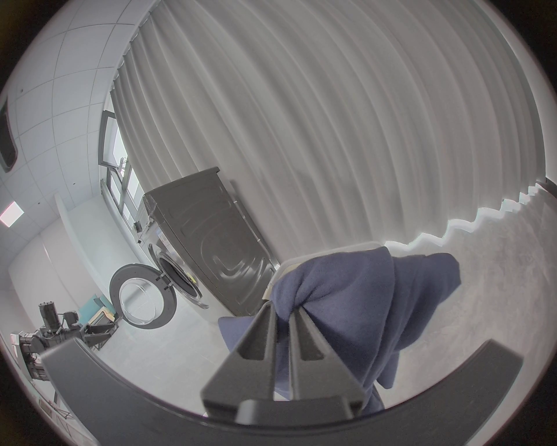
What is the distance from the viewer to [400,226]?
2.248 ft

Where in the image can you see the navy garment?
(359, 296)

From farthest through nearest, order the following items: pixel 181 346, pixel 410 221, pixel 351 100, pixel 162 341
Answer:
pixel 162 341, pixel 181 346, pixel 410 221, pixel 351 100

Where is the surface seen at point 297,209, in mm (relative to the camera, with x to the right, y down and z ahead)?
(110, -80, 899)

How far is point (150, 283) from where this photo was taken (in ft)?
2.362

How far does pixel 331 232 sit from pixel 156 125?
155.6 cm

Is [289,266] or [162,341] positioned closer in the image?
[289,266]

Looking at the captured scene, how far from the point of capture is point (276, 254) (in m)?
1.057

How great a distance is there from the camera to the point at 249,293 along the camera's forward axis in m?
0.702

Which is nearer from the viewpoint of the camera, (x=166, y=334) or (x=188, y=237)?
(x=188, y=237)

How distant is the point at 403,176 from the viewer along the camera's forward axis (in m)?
0.563

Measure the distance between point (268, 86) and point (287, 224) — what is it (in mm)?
780

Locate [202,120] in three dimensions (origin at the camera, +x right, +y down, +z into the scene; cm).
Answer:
(-47.3, -64.1, 75.9)

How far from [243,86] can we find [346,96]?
0.547 meters

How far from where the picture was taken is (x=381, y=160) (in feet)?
1.935

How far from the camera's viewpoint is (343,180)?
714 millimetres

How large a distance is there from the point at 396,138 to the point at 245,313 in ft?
3.476

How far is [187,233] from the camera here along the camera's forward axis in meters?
0.533
